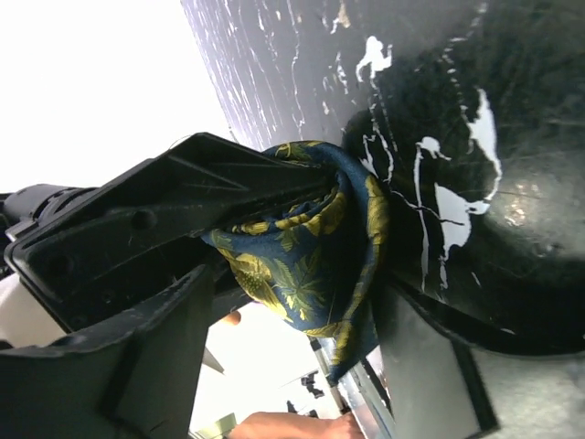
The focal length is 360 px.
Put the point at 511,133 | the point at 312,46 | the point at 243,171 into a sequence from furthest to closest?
1. the point at 243,171
2. the point at 312,46
3. the point at 511,133

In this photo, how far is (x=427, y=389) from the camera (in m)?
0.082

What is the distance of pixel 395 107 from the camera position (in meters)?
0.099

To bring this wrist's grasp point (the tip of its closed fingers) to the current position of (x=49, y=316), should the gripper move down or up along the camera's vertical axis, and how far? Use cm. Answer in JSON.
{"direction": "down", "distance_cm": 2.1}

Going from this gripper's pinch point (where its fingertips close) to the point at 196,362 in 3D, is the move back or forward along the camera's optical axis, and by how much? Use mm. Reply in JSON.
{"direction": "back", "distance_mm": 33}

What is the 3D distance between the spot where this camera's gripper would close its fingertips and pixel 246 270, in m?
0.020

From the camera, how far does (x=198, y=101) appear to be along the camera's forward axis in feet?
2.481

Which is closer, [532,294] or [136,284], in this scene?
[532,294]

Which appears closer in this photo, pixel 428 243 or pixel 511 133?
pixel 511 133

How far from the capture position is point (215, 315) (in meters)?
0.175

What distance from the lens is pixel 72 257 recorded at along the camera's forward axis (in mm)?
131

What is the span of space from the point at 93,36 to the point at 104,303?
670 millimetres

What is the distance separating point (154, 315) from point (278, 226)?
0.183 feet

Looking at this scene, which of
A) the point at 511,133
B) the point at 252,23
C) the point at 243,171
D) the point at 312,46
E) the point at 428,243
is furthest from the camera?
the point at 252,23

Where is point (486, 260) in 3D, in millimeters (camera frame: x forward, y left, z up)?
(88, -47, -9)

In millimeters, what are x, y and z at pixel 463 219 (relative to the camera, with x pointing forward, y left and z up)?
(90, -42, 1)

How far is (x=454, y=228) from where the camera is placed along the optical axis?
96mm

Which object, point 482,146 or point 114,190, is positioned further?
point 114,190

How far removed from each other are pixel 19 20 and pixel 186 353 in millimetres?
748

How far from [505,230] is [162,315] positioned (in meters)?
0.083

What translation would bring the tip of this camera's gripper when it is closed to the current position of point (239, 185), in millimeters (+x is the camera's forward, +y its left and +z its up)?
(6, 23, 36)

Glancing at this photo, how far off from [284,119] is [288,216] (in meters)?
0.115

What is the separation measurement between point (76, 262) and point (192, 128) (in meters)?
0.706

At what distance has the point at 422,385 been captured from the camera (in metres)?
0.085

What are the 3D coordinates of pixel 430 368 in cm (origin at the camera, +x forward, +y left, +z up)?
(8.0, -3.0, -3.3)

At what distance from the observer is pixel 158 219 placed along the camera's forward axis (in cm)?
14.1

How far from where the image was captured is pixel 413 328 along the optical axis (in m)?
0.091
